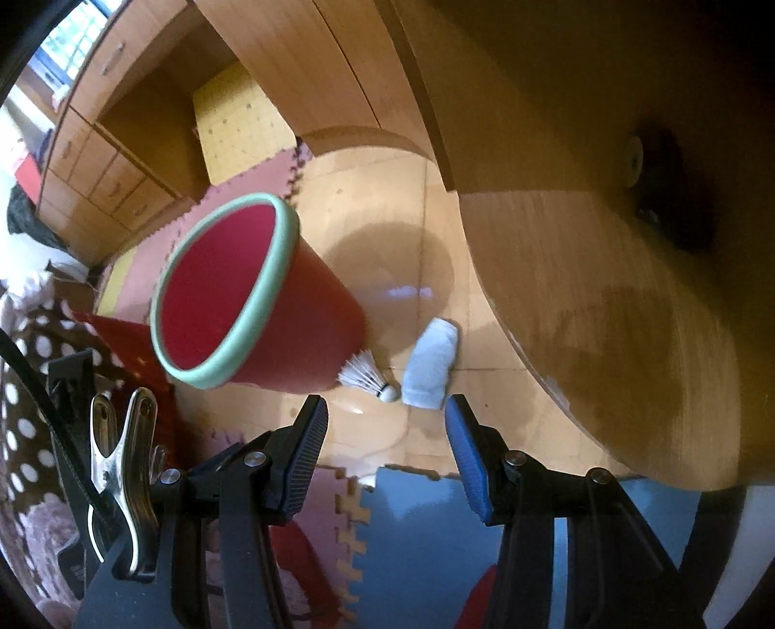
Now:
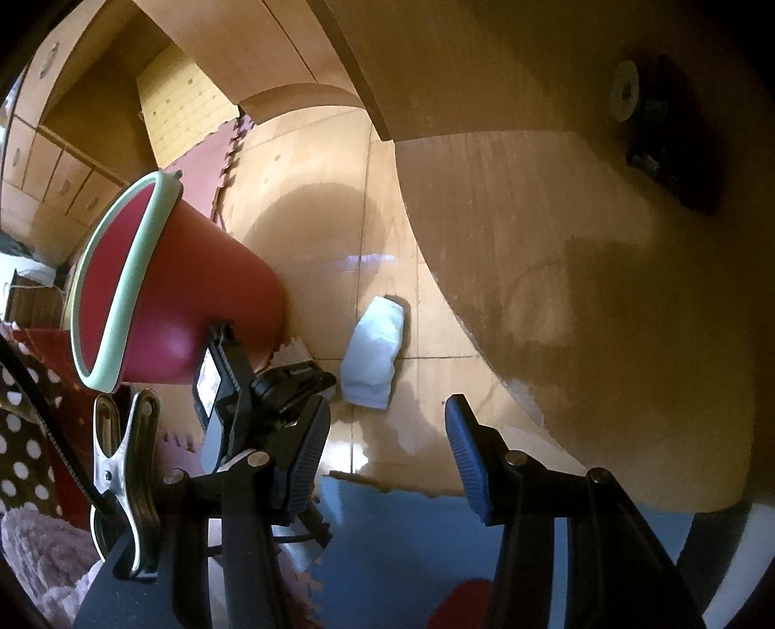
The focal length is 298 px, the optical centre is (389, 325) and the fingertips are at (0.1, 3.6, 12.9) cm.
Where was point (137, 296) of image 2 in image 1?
[272, 310]
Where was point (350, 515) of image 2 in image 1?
[401, 503]
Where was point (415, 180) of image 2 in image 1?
[476, 226]
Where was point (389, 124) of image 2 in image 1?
[456, 180]
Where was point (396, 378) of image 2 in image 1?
[449, 384]
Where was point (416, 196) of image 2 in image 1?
[478, 239]
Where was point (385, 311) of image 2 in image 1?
[443, 330]
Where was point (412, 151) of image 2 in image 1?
[473, 203]
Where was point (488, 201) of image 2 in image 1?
[531, 246]
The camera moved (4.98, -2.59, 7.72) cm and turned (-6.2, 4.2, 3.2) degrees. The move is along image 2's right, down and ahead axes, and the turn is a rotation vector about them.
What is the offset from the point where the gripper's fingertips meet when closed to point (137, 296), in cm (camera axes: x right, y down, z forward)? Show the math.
Same point in image 1: (272, 310)
Lens distortion: too large to triangulate
Depth ≈ 14.5 cm
Right of the camera ≈ -16.9 cm
Down from the camera ≈ -2.0 cm
From the fingertips = (right, down, depth) - fingertips = (-16.9, -2.0, 14.5) - (0.1, 3.6, 12.9) = (-17.0, -5.6, 1.6) cm
Between the fingers? no
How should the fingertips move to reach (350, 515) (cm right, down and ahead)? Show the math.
Same point in image 1: (401, 503)
Lens distortion: too large to triangulate
Depth ≈ 30.6 cm
Right of the camera ≈ -4.7 cm
Down from the camera ≈ 23.1 cm
From the fingertips = (right, down, depth) - fingertips = (-4.7, 23.1, 30.6) - (0.1, 3.6, 12.9) = (-4.8, 19.5, 17.7) cm
Between the fingers? no
